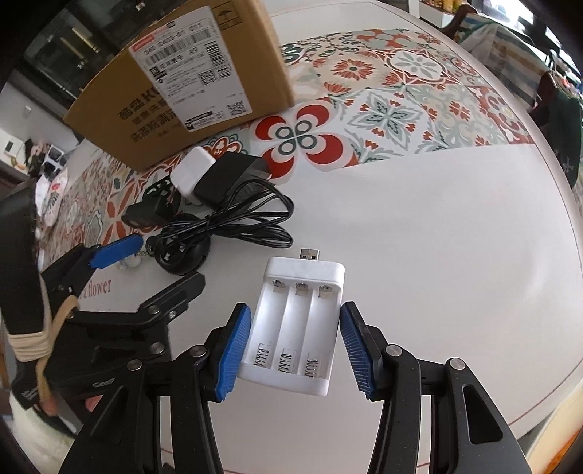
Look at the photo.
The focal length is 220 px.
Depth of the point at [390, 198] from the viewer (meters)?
0.158 meters
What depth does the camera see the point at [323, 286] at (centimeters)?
12.2 centimeters
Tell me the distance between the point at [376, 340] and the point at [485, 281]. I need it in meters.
0.121 meters
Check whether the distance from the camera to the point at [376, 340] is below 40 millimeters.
no
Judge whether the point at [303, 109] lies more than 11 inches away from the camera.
no
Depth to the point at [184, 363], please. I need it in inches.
2.6 inches
